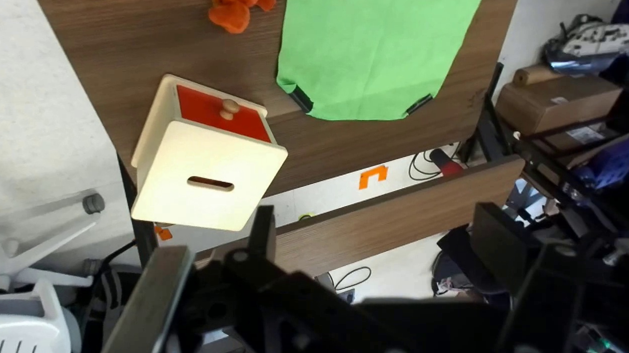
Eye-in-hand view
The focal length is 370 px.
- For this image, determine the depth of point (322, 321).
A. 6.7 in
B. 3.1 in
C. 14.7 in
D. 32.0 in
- B
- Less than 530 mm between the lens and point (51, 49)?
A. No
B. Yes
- A
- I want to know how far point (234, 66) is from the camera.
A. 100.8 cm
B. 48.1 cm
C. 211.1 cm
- B
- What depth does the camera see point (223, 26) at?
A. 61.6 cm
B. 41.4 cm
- B
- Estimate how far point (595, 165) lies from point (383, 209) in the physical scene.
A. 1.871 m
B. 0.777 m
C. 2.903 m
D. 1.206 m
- D
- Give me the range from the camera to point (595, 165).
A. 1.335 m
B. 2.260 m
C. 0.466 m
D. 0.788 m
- A
